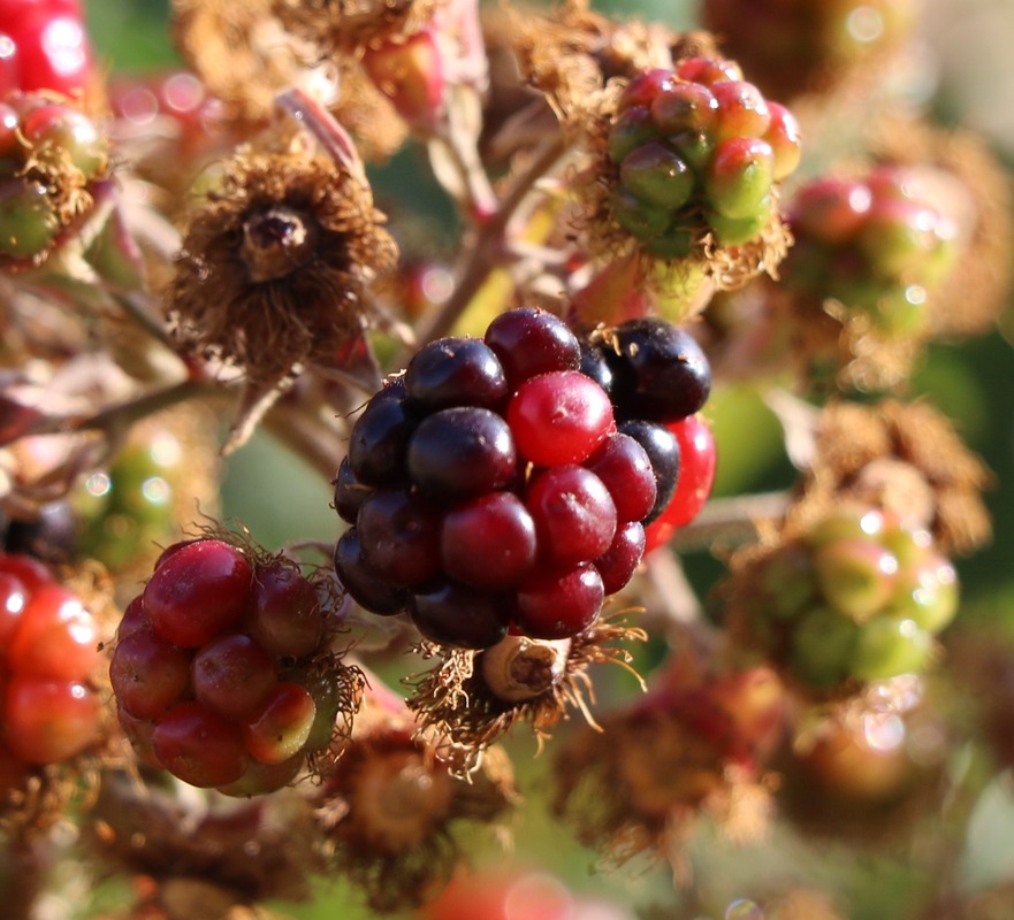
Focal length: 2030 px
<question>From the camera, how far is the ripening blackberry at pixel (515, 477) in m? Number only.</question>
<answer>0.087</answer>
<question>Under 0.05 m from the camera, the dried flower calyx at pixel (277, 263)? Answer yes or no.</question>
<answer>No</answer>
<question>Tell me the distance between the camera and the red unripe berry cluster at pixel (222, 669). Answer in m. Number only.</question>
<answer>0.090</answer>
<question>Is the camera more than 0.2 m away from the green berry cluster at pixel (853, 600)? Answer yes or no.</question>
<answer>No</answer>
<question>What's the spatial distance between the ripening blackberry at pixel (515, 477) and the green berry cluster at pixel (853, 600) in m? Number only.</question>
<answer>0.031</answer>
<question>Which is nearest the camera out of the spot at (939, 258) and the dried brown husk at pixel (494, 715)?</question>
<answer>dried brown husk at pixel (494, 715)</answer>
